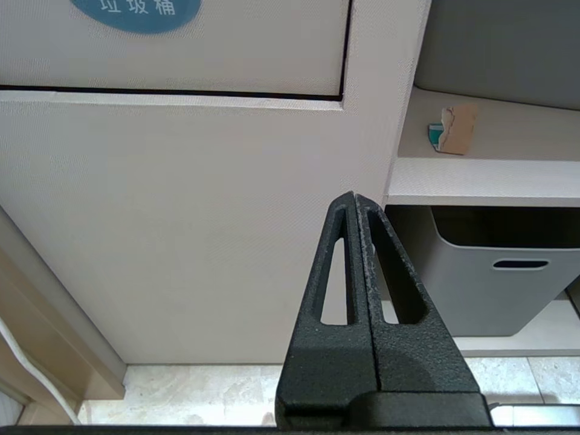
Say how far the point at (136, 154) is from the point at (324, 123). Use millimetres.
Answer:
178 millimetres
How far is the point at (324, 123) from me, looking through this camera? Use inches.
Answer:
13.7 inches
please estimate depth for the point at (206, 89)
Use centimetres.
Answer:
34.8 centimetres
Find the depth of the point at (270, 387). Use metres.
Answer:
0.737 metres
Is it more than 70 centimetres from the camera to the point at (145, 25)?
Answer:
no
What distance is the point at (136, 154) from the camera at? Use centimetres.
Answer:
38.1 centimetres
